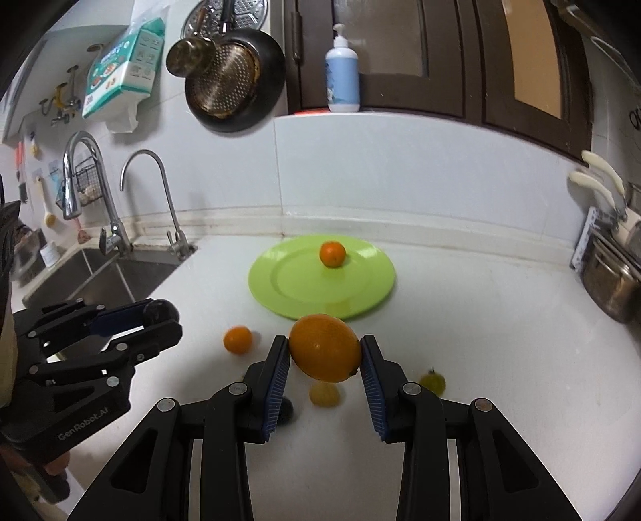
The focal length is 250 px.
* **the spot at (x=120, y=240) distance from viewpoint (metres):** 0.52
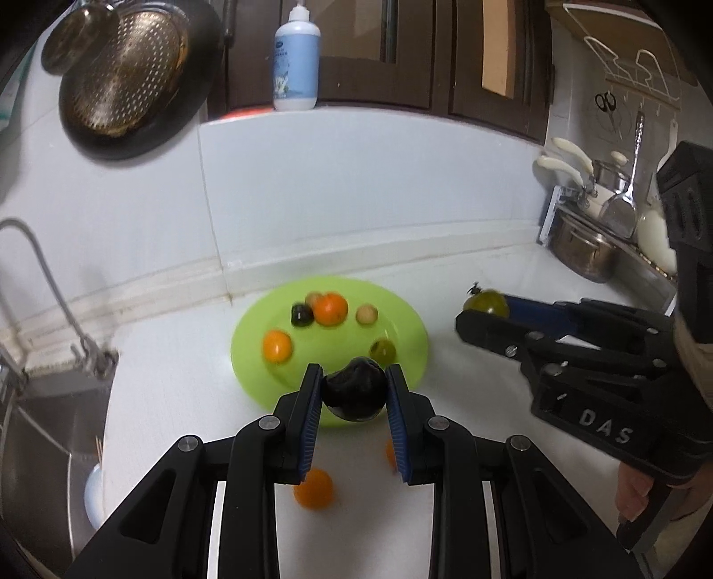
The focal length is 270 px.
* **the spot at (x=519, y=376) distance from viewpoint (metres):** 0.28
